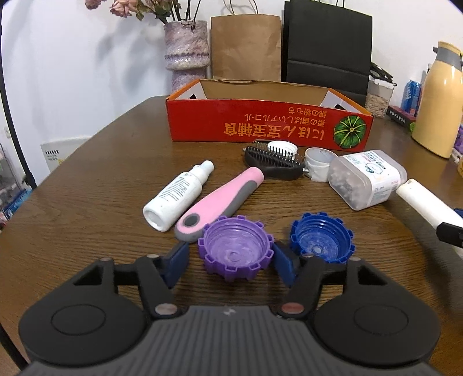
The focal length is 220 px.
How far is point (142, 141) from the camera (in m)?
0.340
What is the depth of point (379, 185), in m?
0.180
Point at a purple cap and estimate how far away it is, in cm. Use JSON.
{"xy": [236, 250], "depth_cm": 14.6}
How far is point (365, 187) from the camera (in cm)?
18.3
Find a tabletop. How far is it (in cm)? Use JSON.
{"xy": [86, 179], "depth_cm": 25.2}
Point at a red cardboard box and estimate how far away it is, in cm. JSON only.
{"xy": [260, 127], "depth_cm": 30.5}
